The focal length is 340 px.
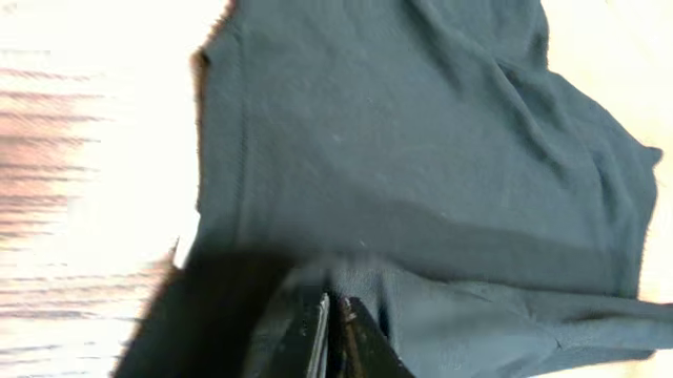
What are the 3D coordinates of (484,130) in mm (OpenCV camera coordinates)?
(121, -49, 281)

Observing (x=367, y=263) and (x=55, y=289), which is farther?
(x=367, y=263)

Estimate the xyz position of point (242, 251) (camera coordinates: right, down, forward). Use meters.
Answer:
(-0.048, 0.031, 0.173)

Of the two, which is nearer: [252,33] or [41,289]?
[41,289]

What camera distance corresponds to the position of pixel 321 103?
19.7 cm

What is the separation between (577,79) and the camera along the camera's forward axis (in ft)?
1.25

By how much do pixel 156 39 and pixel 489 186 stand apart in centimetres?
25.7

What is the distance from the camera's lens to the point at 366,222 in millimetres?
217

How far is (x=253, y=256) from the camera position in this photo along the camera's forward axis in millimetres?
177

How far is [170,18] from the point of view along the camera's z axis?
151 mm

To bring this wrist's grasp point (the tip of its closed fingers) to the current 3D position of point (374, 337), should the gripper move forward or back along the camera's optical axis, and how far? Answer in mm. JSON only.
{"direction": "back", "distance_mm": 28}

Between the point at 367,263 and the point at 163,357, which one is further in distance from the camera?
the point at 367,263

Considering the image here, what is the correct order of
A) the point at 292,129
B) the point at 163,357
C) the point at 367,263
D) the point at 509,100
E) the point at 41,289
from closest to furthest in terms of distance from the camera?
the point at 41,289
the point at 163,357
the point at 292,129
the point at 367,263
the point at 509,100

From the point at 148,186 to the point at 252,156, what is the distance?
0.162ft

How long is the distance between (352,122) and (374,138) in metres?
0.02

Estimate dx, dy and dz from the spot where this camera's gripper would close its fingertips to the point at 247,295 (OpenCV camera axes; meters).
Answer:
(-0.045, 0.020, 0.079)

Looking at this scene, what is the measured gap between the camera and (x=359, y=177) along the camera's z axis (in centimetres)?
21.2

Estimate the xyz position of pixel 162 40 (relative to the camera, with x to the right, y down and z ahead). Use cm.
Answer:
(-7.8, -6.6, 14.9)

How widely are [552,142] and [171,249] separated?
1.125 feet

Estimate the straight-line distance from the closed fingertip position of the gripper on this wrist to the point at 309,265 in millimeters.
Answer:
100

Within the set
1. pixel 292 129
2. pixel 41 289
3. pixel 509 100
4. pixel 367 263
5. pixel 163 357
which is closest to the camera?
pixel 41 289

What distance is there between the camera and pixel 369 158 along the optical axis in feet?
0.71

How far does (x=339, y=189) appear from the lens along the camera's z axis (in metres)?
0.20

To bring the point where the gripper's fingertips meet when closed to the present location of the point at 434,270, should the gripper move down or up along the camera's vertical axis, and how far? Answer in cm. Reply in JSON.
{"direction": "down", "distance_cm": 2.5}

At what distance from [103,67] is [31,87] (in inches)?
0.99

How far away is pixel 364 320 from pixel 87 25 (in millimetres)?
154

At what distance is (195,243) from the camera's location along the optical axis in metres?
0.16
